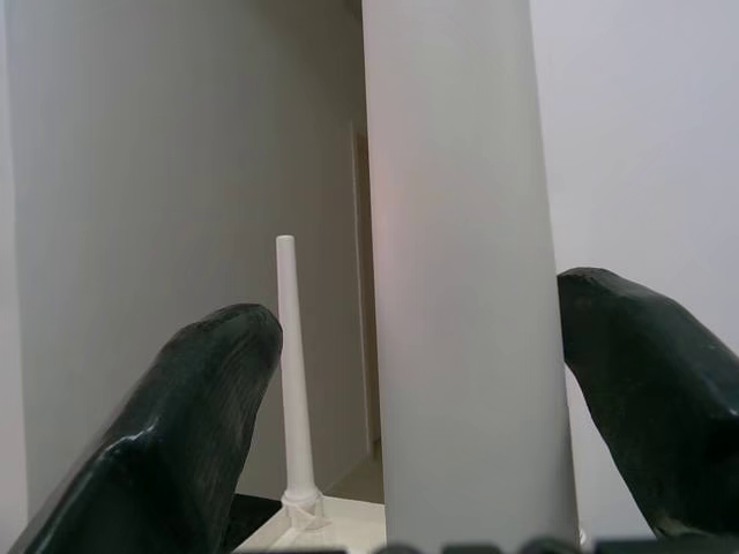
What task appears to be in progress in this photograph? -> Handling a white cylindrical part, possibly for assembly
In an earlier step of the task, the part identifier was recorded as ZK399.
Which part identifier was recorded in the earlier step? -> ZK399
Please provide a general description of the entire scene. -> Two dark gripper fingers are positioned on either side of a large, pale, upright cylinder in the foreground. Behind it, a slender white post rises from a flat white base. The background consists of plain, light-coloured walls, with what appears to be a door frame and a small area of floor.
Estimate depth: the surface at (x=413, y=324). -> 8.4 cm
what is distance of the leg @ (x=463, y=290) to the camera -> 8.1 cm
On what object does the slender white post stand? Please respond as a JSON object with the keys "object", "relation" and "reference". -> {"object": "slender white post", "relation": "on", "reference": "flat white base"}
